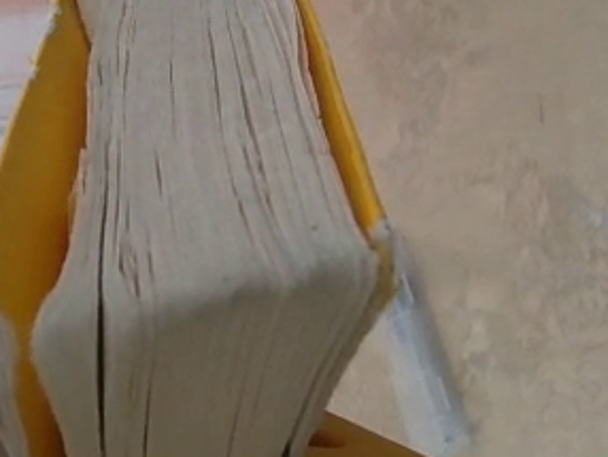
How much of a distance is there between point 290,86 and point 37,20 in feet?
2.224

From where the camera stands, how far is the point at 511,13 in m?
0.405

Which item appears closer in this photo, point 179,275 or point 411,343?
point 179,275

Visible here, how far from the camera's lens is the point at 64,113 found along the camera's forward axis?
0.207ft

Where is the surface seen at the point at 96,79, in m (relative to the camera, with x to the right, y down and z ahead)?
(-0.016, -0.012, 0.064)

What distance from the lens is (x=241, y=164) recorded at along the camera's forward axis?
6.0 cm

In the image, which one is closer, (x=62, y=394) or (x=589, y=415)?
(x=62, y=394)

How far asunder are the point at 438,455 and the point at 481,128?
0.204m

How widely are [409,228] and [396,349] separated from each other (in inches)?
3.23

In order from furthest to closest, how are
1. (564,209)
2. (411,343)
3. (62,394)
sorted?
(411,343)
(564,209)
(62,394)

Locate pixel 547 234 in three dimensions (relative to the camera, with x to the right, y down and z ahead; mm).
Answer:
(111, 2, 412)

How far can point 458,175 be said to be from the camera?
0.469m

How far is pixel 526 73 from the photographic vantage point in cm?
40.4

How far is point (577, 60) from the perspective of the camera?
0.373 m

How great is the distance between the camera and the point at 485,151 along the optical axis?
44.4cm

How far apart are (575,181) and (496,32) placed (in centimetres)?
8.4

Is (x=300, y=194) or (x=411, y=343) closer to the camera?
(x=300, y=194)

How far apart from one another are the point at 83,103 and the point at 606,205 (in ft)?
1.114

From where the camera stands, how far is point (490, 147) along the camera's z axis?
1.441 ft

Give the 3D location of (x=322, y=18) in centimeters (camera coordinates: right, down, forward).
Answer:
(1.3, -15.0, 59.3)

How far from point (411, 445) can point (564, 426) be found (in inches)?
6.31

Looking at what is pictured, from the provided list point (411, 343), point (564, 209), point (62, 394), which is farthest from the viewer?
point (411, 343)

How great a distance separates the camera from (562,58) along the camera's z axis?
0.382 m
